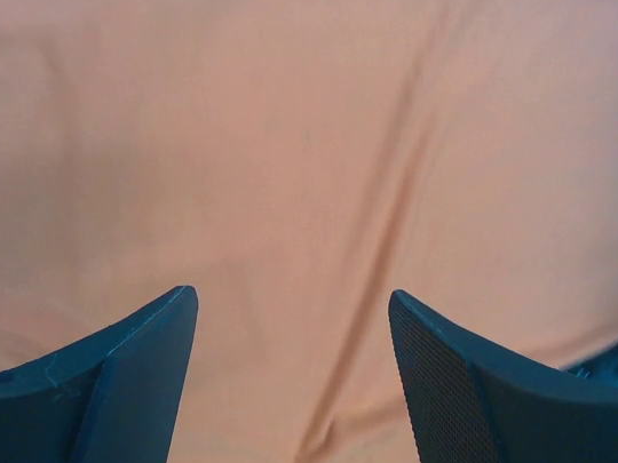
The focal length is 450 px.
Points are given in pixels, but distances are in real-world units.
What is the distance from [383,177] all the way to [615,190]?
0.240 metres

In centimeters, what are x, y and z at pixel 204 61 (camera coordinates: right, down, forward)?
(-5.3, -8.6, 22.7)

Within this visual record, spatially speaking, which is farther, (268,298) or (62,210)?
(268,298)

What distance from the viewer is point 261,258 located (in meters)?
0.264

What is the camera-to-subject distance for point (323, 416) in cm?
31.1

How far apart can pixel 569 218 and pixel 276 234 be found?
0.849 feet

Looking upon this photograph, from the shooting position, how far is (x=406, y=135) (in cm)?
28.8

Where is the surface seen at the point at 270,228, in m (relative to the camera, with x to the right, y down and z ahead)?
(-0.022, -0.002, 0.262)

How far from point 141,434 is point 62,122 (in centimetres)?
16.4

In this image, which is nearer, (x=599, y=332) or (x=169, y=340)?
(x=169, y=340)

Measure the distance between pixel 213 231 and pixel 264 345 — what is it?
0.268ft

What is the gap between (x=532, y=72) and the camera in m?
0.322

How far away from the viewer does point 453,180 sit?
31.3 centimetres

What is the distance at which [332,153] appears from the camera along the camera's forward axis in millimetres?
269

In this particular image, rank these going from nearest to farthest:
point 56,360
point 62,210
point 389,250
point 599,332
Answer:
point 56,360, point 62,210, point 389,250, point 599,332

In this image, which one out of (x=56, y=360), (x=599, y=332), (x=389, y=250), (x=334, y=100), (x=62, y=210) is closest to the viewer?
(x=56, y=360)

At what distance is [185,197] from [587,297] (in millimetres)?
371

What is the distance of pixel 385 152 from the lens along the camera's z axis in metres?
0.284

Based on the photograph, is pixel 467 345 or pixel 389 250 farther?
pixel 389 250

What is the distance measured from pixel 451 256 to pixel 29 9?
28.7 cm

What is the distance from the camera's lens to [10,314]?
213mm

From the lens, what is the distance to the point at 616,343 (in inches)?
17.59

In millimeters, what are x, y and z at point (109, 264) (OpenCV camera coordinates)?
(-103, 17, 228)
